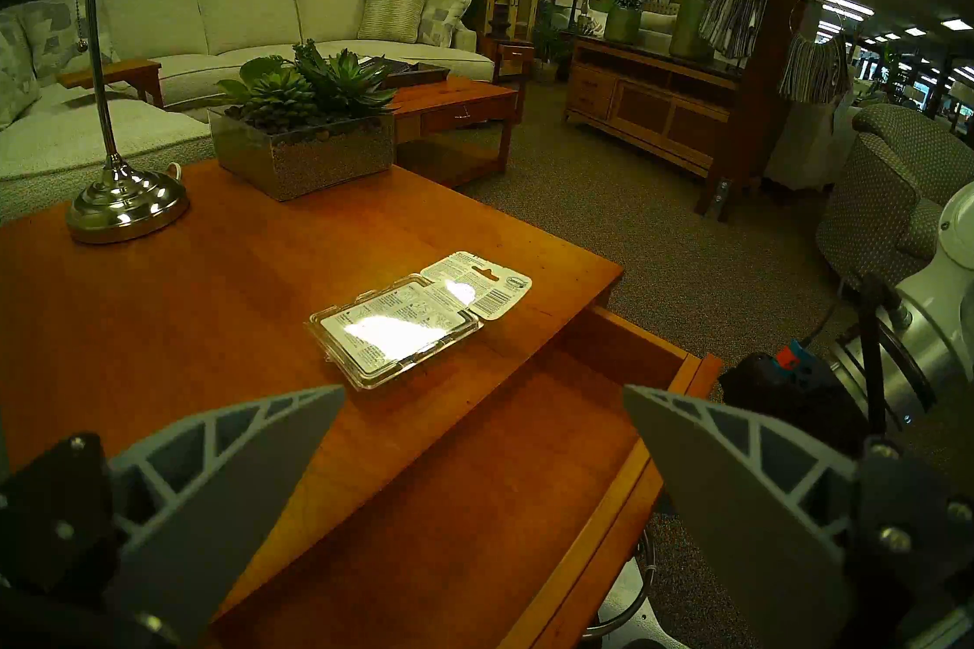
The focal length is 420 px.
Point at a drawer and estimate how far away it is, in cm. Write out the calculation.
Pixel: (590, 87)
Edges: (583, 113), (596, 71)
Apparent size = sqrt((596 - 583)^2 + (113 - 71)^2) = 44 px
Real size: about 31.0 cm
Distance from the camera = focal length * real size / apparent size = 420 * 31.0 / 44 = 295.9 cm
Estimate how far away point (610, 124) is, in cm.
298.0
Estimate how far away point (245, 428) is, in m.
0.079
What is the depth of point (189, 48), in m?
2.155
